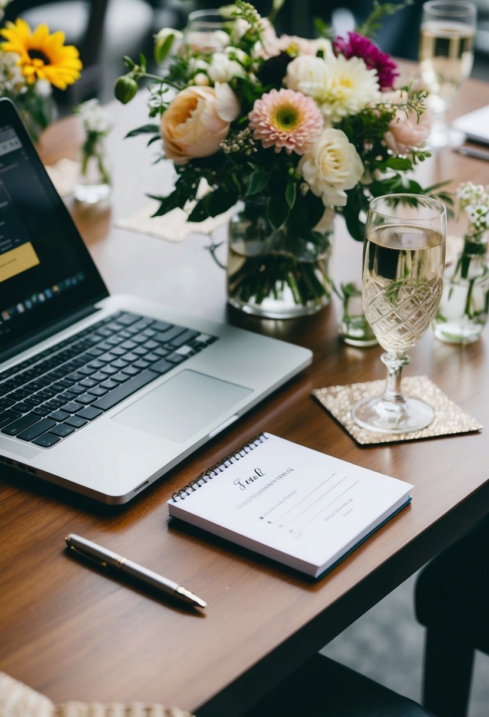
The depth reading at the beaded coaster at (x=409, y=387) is 1170 mm.
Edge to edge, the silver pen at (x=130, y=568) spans 9 mm.
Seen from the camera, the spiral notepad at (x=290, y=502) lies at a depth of 1003 mm.
